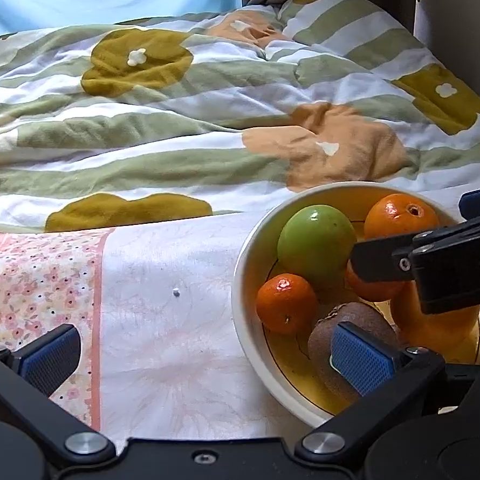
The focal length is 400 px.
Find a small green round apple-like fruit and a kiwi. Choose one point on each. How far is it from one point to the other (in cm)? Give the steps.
Small green round apple-like fruit: pixel (314, 245), depth ~ 24.4 cm
Kiwi: pixel (320, 347), depth ~ 21.1 cm
Offset in the image plane ~ 5.6 cm
Depth offset = 24.4 - 21.1 = 3.3 cm
Total distance = sqrt(offset in the image plane**2 + depth offset**2) = sqrt(5.6**2 + 3.3**2) = 6.5 cm
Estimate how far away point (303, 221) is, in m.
0.251
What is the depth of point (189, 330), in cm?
26.6
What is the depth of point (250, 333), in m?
0.225
